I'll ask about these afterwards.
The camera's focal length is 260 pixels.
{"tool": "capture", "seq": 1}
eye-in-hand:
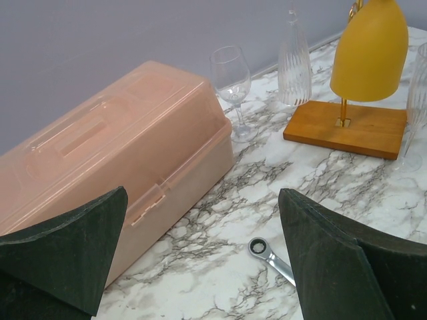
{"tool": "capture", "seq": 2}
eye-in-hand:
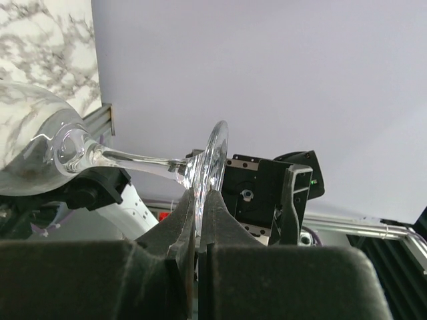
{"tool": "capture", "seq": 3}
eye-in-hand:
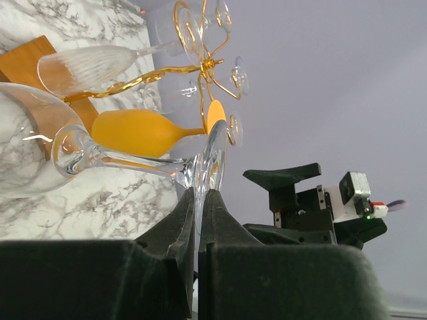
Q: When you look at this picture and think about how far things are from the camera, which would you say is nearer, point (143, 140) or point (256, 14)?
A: The nearer one is point (143, 140).
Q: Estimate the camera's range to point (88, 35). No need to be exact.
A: Point (88, 35) sits about 60 cm away.
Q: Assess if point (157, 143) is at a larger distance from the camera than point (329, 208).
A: no
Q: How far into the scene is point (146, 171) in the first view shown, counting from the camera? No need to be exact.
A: Roughly 39 cm.
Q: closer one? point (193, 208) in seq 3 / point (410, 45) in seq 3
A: The nearer one is point (193, 208) in seq 3.
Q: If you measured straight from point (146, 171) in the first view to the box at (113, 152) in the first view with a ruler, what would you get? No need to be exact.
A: 6 cm or so.
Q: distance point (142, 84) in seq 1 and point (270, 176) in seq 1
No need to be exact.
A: approx 29 cm
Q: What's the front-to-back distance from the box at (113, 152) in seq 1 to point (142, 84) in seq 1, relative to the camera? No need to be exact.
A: Point (142, 84) in seq 1 is 9 cm farther back.
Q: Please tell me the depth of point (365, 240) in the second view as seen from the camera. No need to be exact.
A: 283 cm.
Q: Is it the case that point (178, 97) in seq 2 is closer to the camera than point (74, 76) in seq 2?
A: no
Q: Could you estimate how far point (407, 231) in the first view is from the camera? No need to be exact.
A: Point (407, 231) in the first view sits about 38 cm away.
